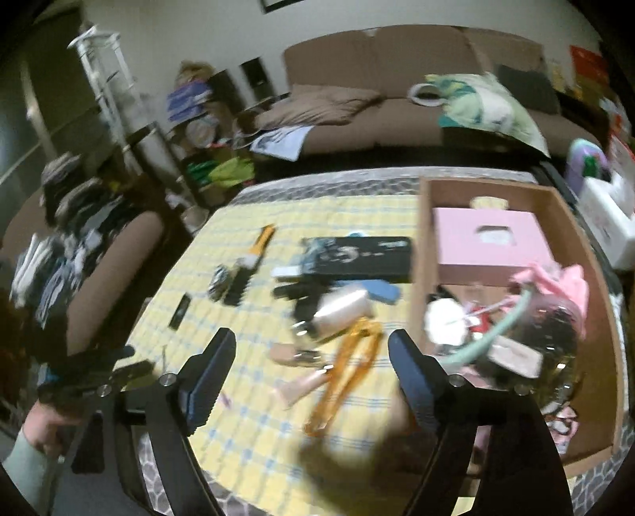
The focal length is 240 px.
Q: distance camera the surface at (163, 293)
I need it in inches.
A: 18.0 inches.
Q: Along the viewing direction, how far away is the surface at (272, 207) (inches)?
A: 21.6 inches.
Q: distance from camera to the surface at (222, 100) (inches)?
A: 56.7 inches.
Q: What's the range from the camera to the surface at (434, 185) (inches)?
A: 12.1 inches.
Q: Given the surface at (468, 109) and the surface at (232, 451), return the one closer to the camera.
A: The surface at (232, 451).
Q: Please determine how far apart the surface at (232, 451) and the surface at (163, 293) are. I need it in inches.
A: 14.5 inches.
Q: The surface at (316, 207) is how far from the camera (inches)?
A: 19.3 inches.
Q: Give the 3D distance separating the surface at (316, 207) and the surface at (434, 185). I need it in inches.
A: 9.7 inches.
